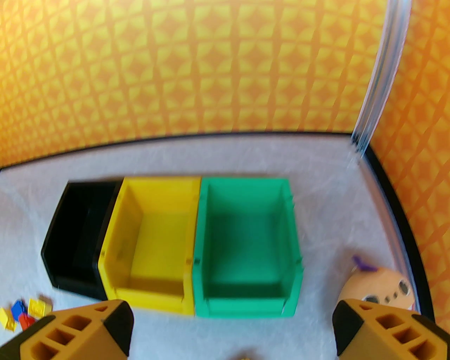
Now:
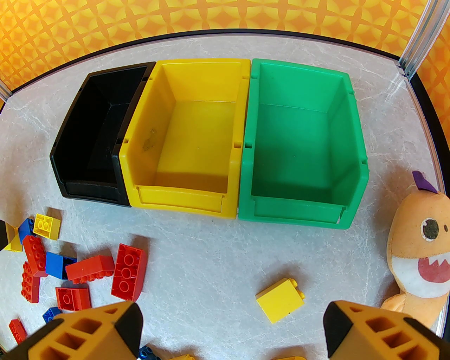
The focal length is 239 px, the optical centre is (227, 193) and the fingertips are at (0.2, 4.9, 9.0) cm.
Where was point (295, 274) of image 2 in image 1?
[252, 355]
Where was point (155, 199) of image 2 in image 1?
[129, 300]
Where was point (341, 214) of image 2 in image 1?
[284, 306]
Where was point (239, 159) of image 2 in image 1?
[190, 272]
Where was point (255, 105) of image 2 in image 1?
[203, 223]
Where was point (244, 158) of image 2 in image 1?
[194, 271]
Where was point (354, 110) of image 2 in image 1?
[290, 215]
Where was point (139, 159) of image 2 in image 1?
[114, 266]
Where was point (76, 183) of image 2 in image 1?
[64, 279]
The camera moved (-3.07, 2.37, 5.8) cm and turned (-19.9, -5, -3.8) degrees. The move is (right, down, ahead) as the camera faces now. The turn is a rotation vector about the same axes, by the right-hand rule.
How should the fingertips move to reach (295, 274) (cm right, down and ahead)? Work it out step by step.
Same point in image 1: (252, 355)
Lens distortion: too large to triangulate
Depth ≈ 24.5 cm
Right of the camera ≈ 7.6 cm
Down from the camera ≈ 8.9 cm
From the fingertips = (right, down, depth) - fingertips = (7.6, 8.9, 24.5) - (0.2, 4.9, 9.0) = (7.4, 4.0, 15.5) cm
If I closed now, would that point be between the fingertips? no
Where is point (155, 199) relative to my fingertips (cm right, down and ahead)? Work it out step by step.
Same point in image 1: (129, 300)
Lens distortion: small
With the camera's turn undone = (129, 300) rotated by (19.9, 5, 3.8) degrees = (156, 204)
Disparity in y = 204 - 199 = 5 px, too small to triangulate
Depth ≈ 24.3 cm
Right of the camera ≈ -7.6 cm
Down from the camera ≈ 0.6 cm
From the fingertips = (right, down, depth) - fingertips = (-7.6, 0.6, 24.3) - (0.2, 4.9, 9.0) = (-7.8, -4.3, 15.3) cm
If I closed now, would that point be between the fingertips? no
